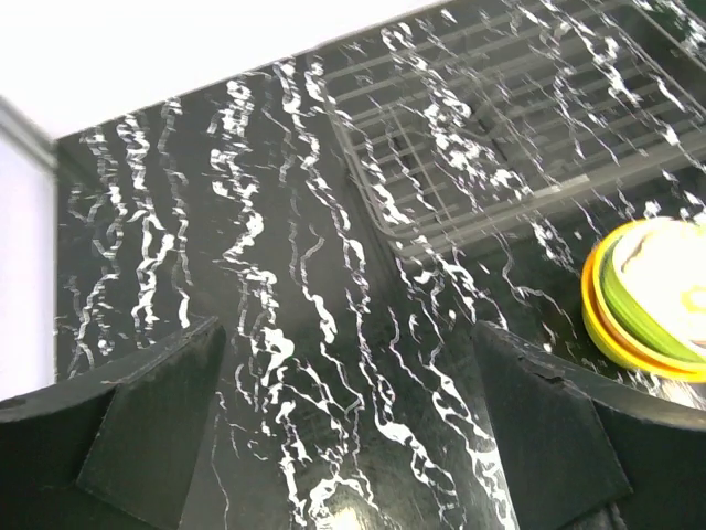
Between the point at (218, 212) and the point at (441, 258), the one that lies farther from the camera is the point at (218, 212).
Measured point to point, the point at (484, 92) and the point at (285, 411) are 0.443m apart.
From the point at (168, 343) to the point at (441, 258) it is 0.364m.
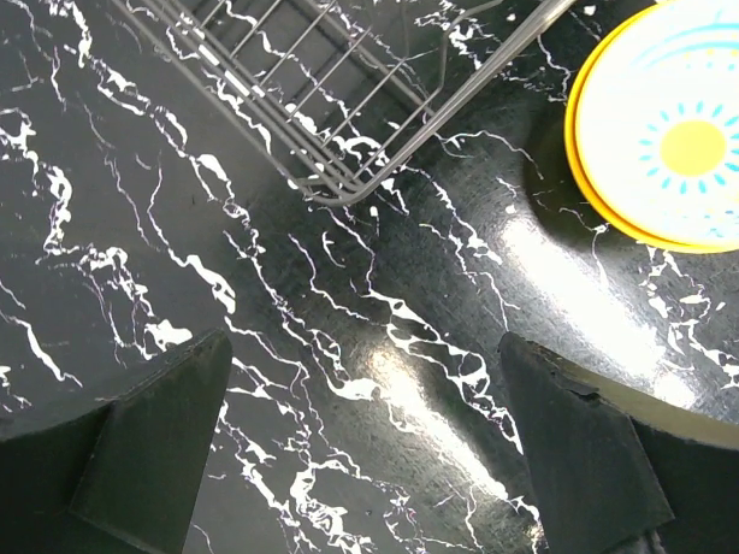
Between the point at (23, 225) and the point at (646, 134), the one that lies farther from the camera is the point at (23, 225).
Measured point to point, the point at (469, 64) and the point at (595, 98) are 0.108m apart.
From the point at (507, 289) to the point at (101, 259) it is 0.296m.
